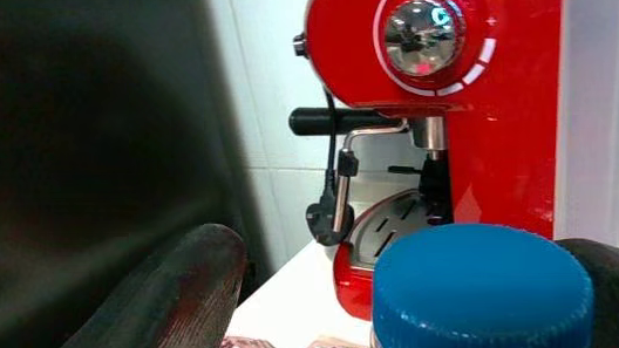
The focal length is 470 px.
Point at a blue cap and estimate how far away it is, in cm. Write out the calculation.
Position in the image: (483, 308)
Opposite edges: (373, 321), (592, 321)
Apparent span = 592 - 373 = 219 px
True span ≈ 3.0 cm
Distance = focal length × true span / apparent span = 470 × 3.0 / 219 = 6.4 cm
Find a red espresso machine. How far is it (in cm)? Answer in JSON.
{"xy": [537, 59], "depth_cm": 24.7}
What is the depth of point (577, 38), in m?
0.24
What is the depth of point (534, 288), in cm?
6.6
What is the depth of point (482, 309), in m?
0.06
